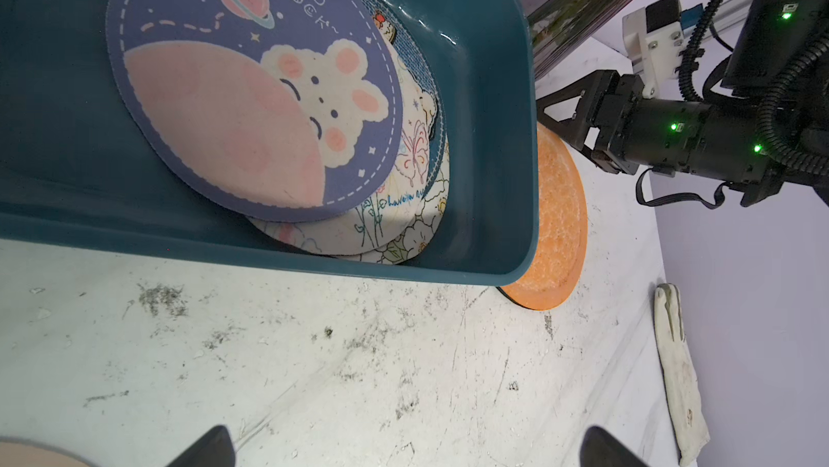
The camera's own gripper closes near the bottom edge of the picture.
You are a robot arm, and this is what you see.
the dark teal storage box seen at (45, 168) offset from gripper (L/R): left 0.180 metres
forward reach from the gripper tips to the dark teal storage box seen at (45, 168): 0.105 metres
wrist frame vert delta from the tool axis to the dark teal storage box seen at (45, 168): up 0.046 metres
